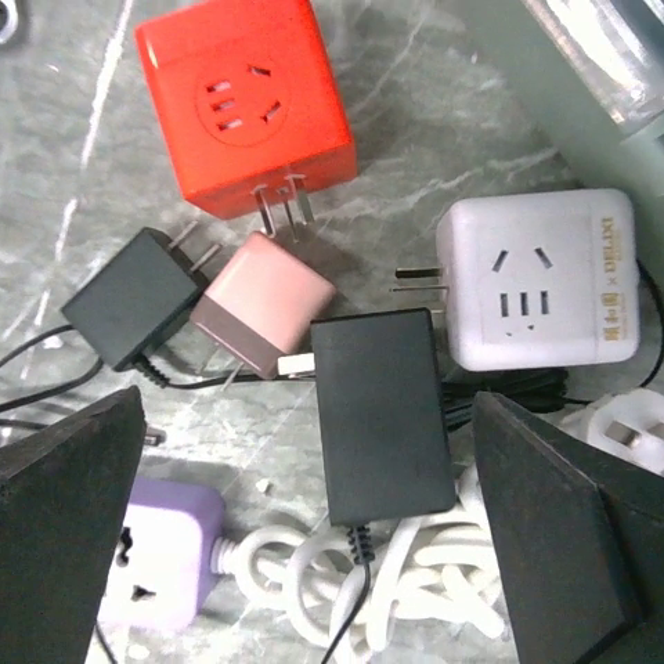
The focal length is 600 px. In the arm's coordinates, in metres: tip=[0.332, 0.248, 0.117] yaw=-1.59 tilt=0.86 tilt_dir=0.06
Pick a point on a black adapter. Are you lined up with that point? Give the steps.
Black adapter: at (382, 415)
Going straight down, the gripper lands at: (333, 380)
Gap right in the image ≈ 0.017 m
Gap up in the image ≈ -0.013 m
Image right, in the arm's axes = (cos(yaw), sin(yaw)) = (cos(-1.59), sin(-1.59)) = (-0.019, -1.000)
Image up, in the arm's axes = (-sin(yaw), cos(yaw)) = (1.000, -0.019)
Move = gap right · image right + gap up · image up = 0.017 · (-0.019, -1.000) + (-0.013) · (1.000, -0.019) = (-0.013, -0.017) m
Target = tip + move = (0.332, 0.248) + (-0.013, -0.017) = (0.319, 0.231) m
Distance to move = √((-0.013)² + (-0.017)²) = 0.021 m
Lined up (within 0.02 m)? 0.021 ≥ 0.02, so no
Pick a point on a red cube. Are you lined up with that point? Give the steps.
Red cube: at (240, 97)
Going straight down, the gripper lands at: (333, 380)
Gap right in the image ≈ -0.028 m
Gap up in the image ≈ 0.092 m
Image right, in the arm's axes = (cos(yaw), sin(yaw)) = (cos(-1.59), sin(-1.59)) = (-0.019, -1.000)
Image up, in the arm's axes = (-sin(yaw), cos(yaw)) = (1.000, -0.019)
Move = gap right · image right + gap up · image up = -0.028 · (-0.019, -1.000) + 0.092 · (1.000, -0.019) = (0.093, 0.026) m
Target = tip + move = (0.332, 0.248) + (0.093, 0.026) = (0.425, 0.274) m
Distance to move = √(0.093² + 0.026²) = 0.097 m
Lined up (within 0.02 m)? 0.097 ≥ 0.02, so no
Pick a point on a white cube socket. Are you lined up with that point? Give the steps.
White cube socket: at (537, 277)
Going straight down, the gripper lands at: (333, 380)
Gap right in the image ≈ 0.066 m
Gap up in the image ≈ 0.034 m
Image right, in the arm's axes = (cos(yaw), sin(yaw)) = (cos(-1.59), sin(-1.59)) = (-0.019, -1.000)
Image up, in the arm's axes = (-sin(yaw), cos(yaw)) = (1.000, -0.019)
Move = gap right · image right + gap up · image up = 0.066 · (-0.019, -1.000) + 0.034 · (1.000, -0.019) = (0.033, -0.067) m
Target = tip + move = (0.332, 0.248) + (0.033, -0.067) = (0.365, 0.181) m
Distance to move = √(0.033² + (-0.067)²) = 0.075 m
Lined up (within 0.02 m)? 0.075 ≥ 0.02, so no
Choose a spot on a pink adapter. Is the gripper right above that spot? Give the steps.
Pink adapter: at (264, 307)
Going straight down, the gripper lands at: (333, 380)
Gap right in the image ≈ -0.027 m
Gap up in the image ≈ 0.025 m
Image right, in the arm's axes = (cos(yaw), sin(yaw)) = (cos(-1.59), sin(-1.59)) = (-0.019, -1.000)
Image up, in the arm's axes = (-sin(yaw), cos(yaw)) = (1.000, -0.019)
Move = gap right · image right + gap up · image up = -0.027 · (-0.019, -1.000) + 0.025 · (1.000, -0.019) = (0.026, 0.027) m
Target = tip + move = (0.332, 0.248) + (0.026, 0.027) = (0.358, 0.275) m
Distance to move = √(0.026² + 0.027²) = 0.037 m
Lined up (within 0.02 m)? 0.037 ≥ 0.02, so no
